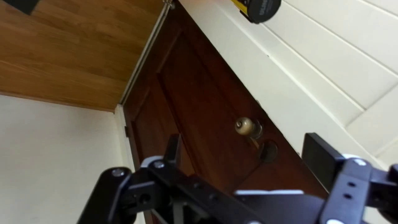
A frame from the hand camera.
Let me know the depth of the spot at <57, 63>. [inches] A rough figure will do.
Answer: 51 in
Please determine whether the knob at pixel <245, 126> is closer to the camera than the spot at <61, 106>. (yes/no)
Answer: yes
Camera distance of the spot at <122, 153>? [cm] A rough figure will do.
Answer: 155 cm
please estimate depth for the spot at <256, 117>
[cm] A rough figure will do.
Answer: 76 cm
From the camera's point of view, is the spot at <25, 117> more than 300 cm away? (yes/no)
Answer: no
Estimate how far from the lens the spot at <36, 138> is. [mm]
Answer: 1288 mm
